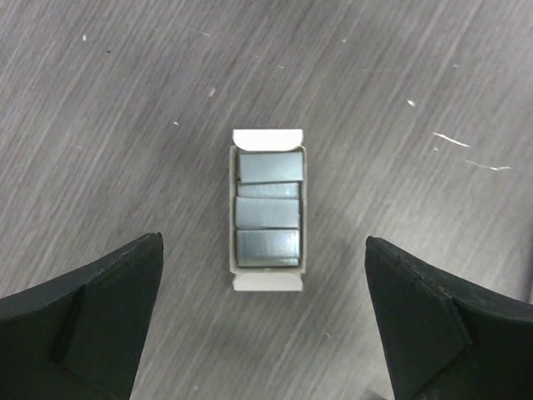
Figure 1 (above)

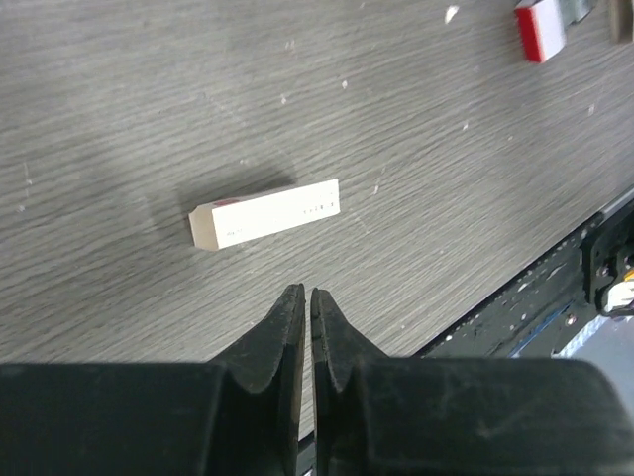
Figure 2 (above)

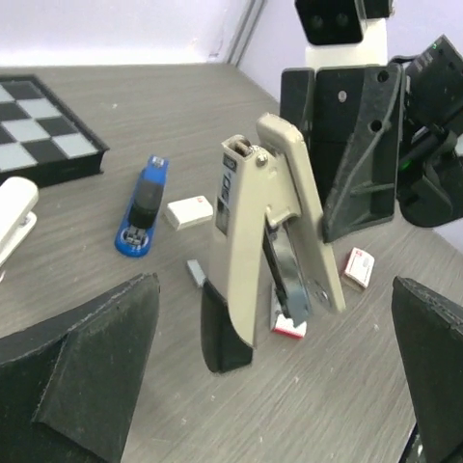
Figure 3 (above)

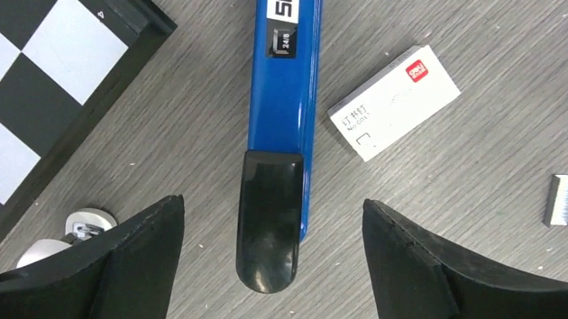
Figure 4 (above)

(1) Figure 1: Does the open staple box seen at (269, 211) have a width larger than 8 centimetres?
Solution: Nope
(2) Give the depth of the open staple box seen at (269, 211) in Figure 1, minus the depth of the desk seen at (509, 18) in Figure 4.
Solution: -3.7 centimetres
